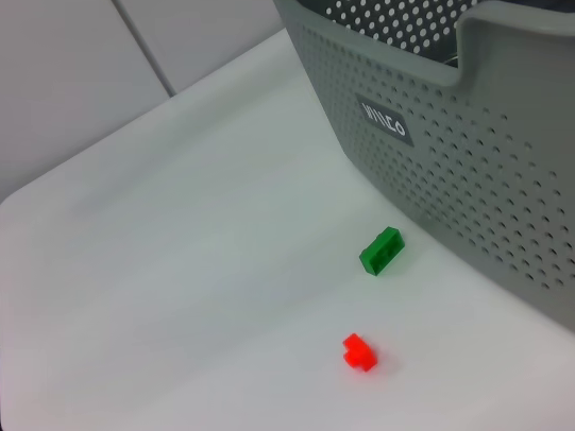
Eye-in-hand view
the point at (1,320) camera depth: 57.9 centimeters
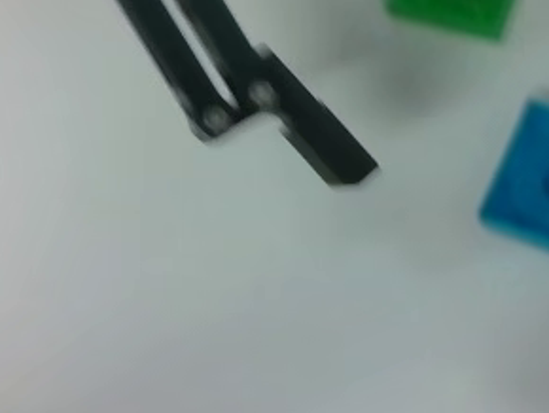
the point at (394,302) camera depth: 27.0 centimeters
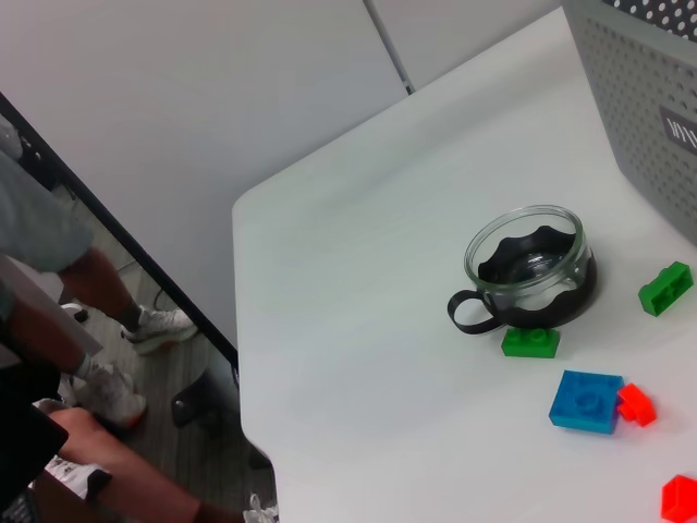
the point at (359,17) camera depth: 72.1 centimeters
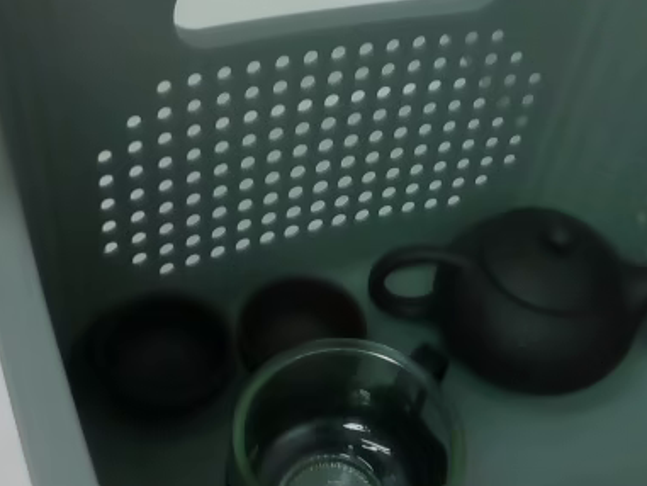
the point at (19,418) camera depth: 18.7 centimeters
